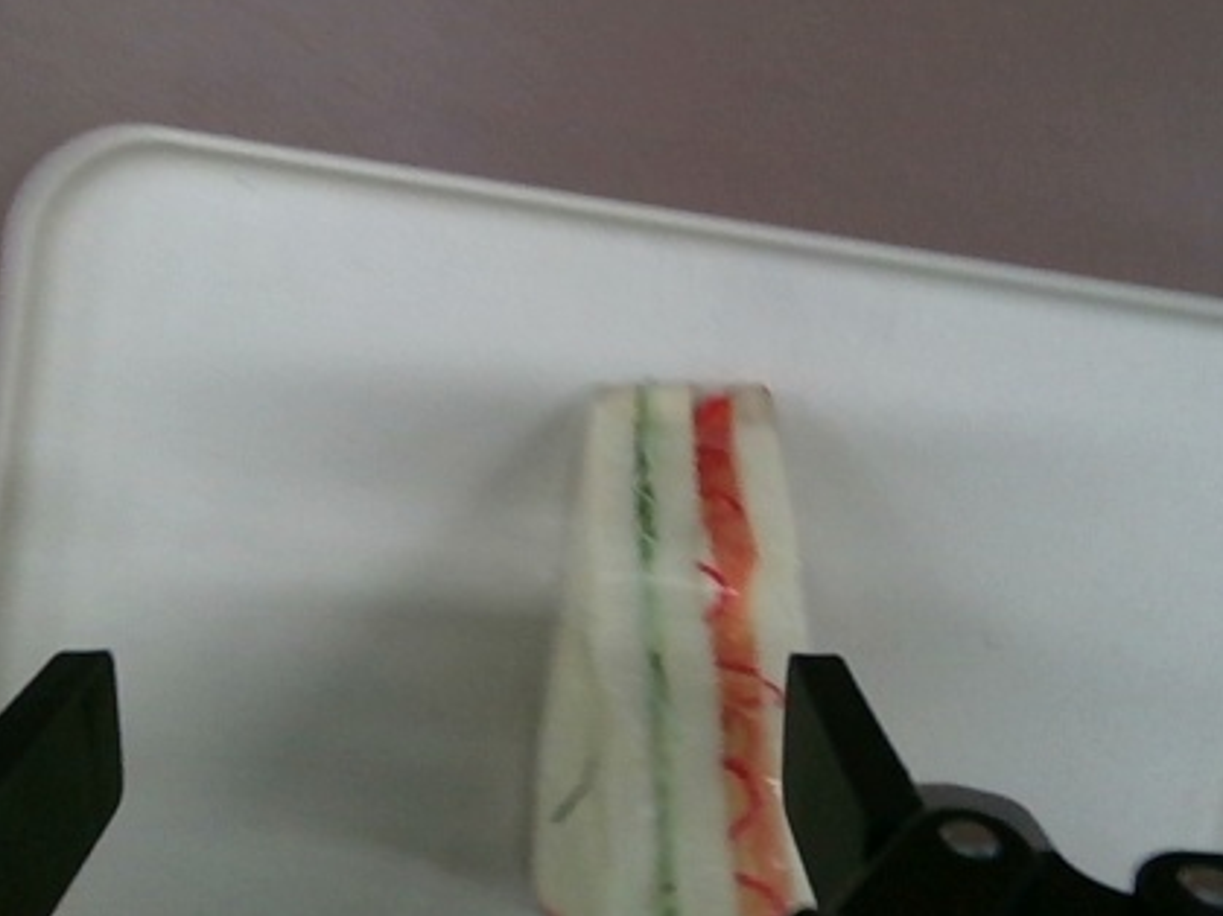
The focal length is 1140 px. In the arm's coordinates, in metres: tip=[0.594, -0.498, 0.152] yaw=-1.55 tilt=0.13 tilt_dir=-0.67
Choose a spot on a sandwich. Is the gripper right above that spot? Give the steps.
Sandwich: at (669, 713)
Going straight down, the gripper lands at: (453, 463)
Offset right in the image ≈ 0.044 m
Offset up in the image ≈ -0.038 m
Image right, in the arm's axes = (cos(yaw), sin(yaw)) = (cos(-1.55), sin(-1.55)) = (0.021, -1.000)
Image up, in the arm's axes = (-sin(yaw), cos(yaw)) = (1.000, 0.021)
Move = offset right × image right + offset up × image up = 0.044 × (0.021, -1.000) + (-0.038) × (1.000, 0.021) = (-0.037, -0.045) m
Target = tip + move = (0.594, -0.498) + (-0.037, -0.045) = (0.557, -0.543) m
Distance to move = √((-0.037)² + (-0.045)²) = 0.058 m
Lined up (within 0.02 m)? 0.058 ≥ 0.02, so no
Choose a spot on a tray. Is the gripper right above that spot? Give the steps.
Tray: at (191, 439)
Going straight down, the gripper lands at: (453, 463)
Offset right in the image ≈ -0.070 m
Offset up in the image ≈ 0.008 m
Image right, in the arm's axes = (cos(yaw), sin(yaw)) = (cos(-1.55), sin(-1.55)) = (0.021, -1.000)
Image up, in the arm's axes = (-sin(yaw), cos(yaw)) = (1.000, 0.021)
Move = offset right × image right + offset up × image up = -0.070 × (0.021, -1.000) + 0.008 × (1.000, 0.021) = (0.007, 0.070) m
Target = tip + move = (0.594, -0.498) + (0.007, 0.070) = (0.601, -0.428) m
Distance to move = √(0.007² + 0.070²) = 0.070 m
Lined up (within 0.02 m)? 0.070 ≥ 0.02, so no
